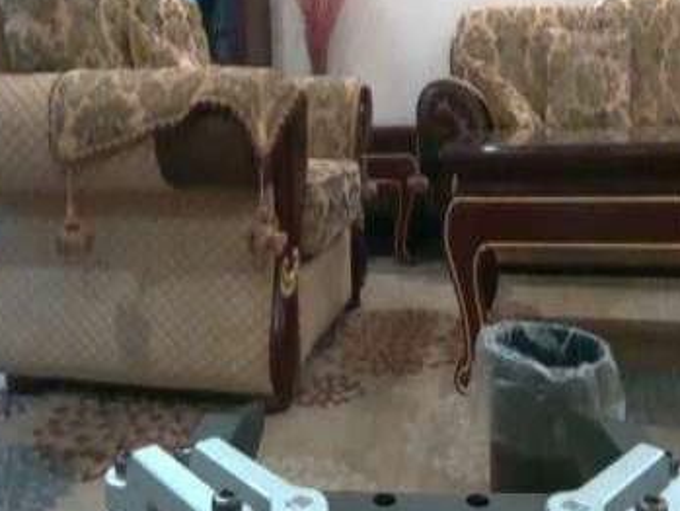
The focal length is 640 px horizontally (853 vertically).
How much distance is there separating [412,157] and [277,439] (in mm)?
1534

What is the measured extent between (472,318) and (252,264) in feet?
1.933

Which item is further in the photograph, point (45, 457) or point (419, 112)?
point (419, 112)

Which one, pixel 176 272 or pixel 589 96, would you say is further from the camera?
pixel 589 96

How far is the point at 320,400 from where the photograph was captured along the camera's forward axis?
174.1cm

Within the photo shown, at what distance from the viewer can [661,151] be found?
1.491 metres

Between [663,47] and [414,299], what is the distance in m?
1.678

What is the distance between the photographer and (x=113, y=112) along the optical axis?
1507 mm

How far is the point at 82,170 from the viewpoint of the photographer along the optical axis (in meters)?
1.575

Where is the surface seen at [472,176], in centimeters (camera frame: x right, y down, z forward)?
(35.0, -15.8, 163.9)

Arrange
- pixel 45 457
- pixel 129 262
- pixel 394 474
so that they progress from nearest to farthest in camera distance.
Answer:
pixel 394 474 → pixel 45 457 → pixel 129 262

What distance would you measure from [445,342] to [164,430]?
0.907 m

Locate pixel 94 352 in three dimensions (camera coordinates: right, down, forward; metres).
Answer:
(-0.652, 0.190, 1.749)

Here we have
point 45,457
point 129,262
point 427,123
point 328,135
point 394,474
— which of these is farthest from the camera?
point 427,123

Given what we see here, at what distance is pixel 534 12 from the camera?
3164 mm

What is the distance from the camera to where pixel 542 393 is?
106.1cm

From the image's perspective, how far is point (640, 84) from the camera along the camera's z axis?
9.950ft

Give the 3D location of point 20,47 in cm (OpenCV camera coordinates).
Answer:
(-82.1, -40.4, 166.8)

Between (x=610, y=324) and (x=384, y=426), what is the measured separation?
0.946m

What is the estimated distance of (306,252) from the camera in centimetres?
182.7

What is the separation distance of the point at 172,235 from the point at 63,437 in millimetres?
452

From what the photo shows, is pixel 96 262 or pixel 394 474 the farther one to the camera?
pixel 96 262

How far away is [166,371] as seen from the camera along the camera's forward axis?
1.699 meters
